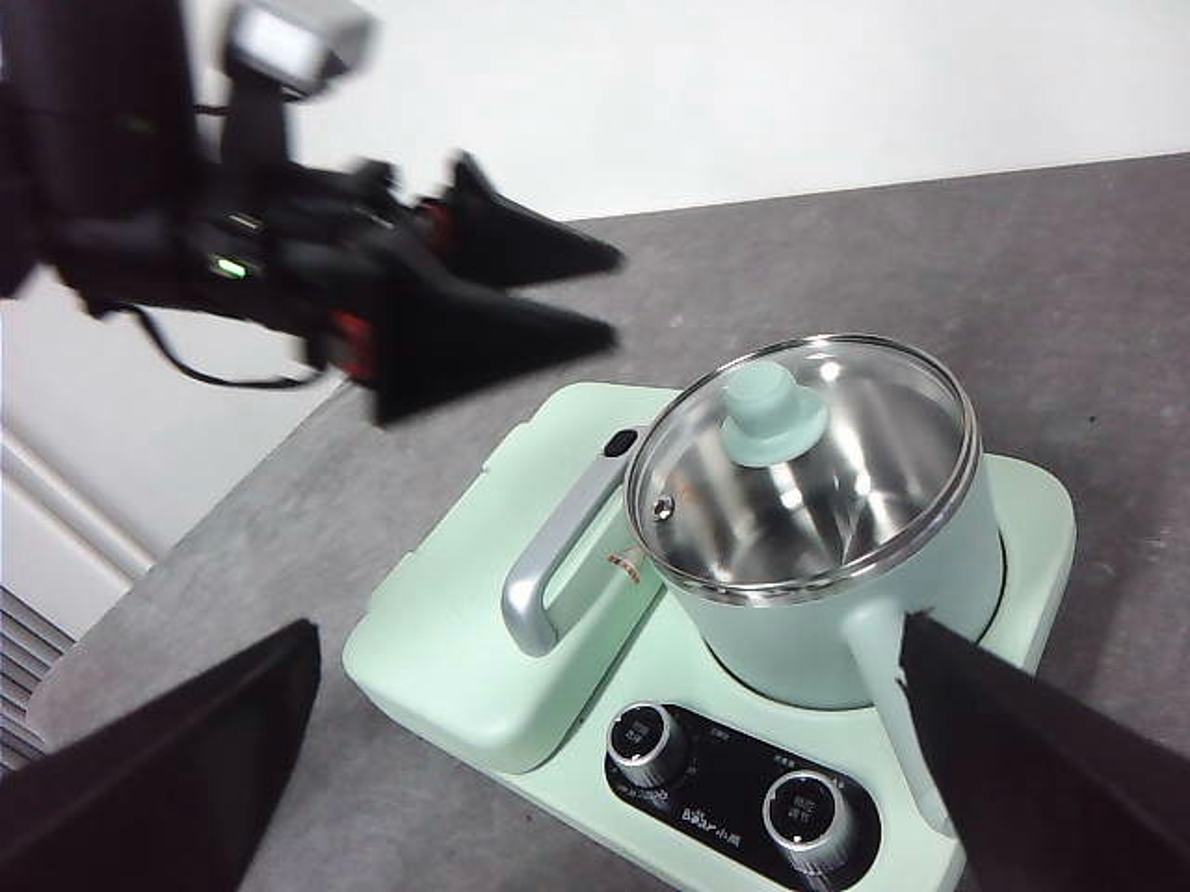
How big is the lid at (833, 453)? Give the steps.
Real size: about 15.3 cm
Opposite edges: (641, 541), (964, 395)
Apparent size = sqrt((964 - 641)^2 + (541 - 395)^2) = 354 px
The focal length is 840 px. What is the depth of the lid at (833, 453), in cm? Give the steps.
Depth = focal length * real size / apparent size = 840 * 15.3 / 354 = 36.3 cm
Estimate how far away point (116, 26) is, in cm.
25.2
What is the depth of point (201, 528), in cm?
87.5
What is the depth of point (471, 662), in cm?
44.3
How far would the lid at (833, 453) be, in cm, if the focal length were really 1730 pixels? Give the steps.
Depth = focal length * real size / apparent size = 1730 * 15.3 / 354 = 74.8 cm
